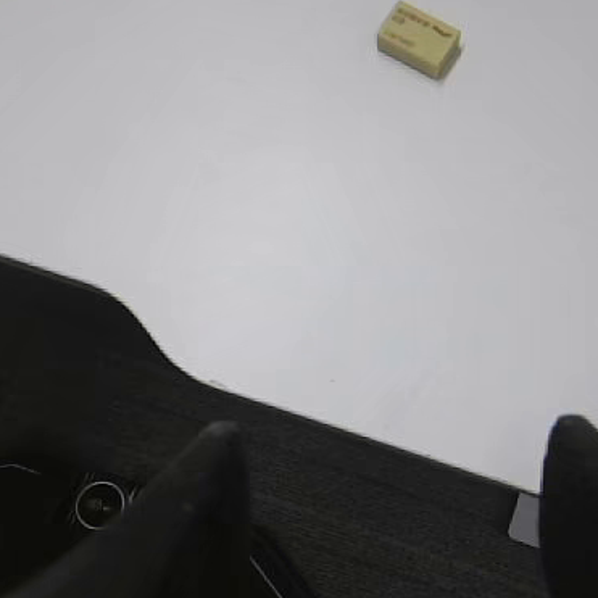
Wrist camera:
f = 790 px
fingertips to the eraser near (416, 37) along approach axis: 267 millimetres
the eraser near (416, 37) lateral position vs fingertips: Right: 12 millimetres
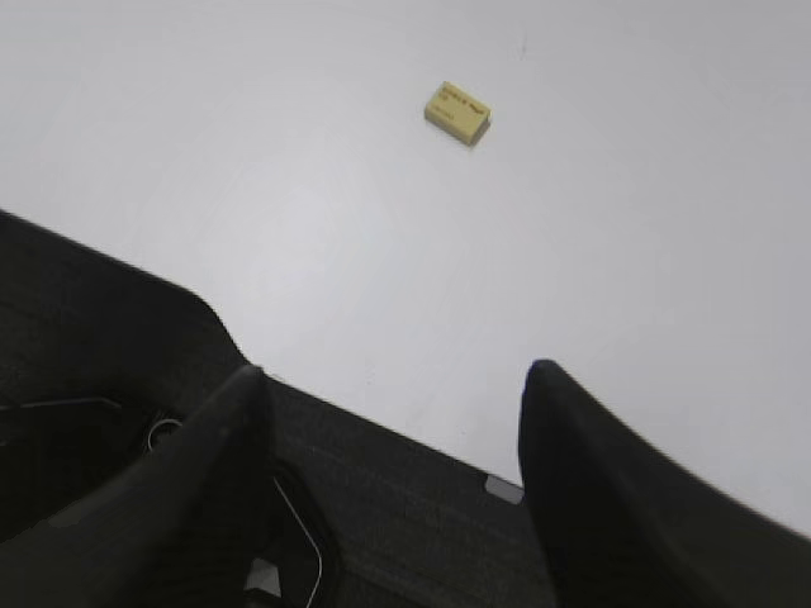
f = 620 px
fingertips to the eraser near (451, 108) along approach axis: 256 millimetres
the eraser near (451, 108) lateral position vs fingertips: Right: 33 millimetres
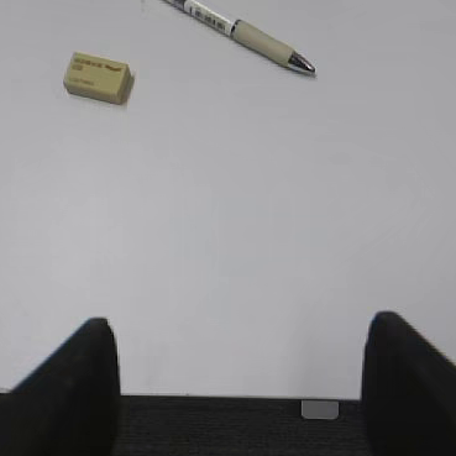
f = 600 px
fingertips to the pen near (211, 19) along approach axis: 281 millimetres
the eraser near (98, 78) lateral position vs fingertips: Left: 77 millimetres
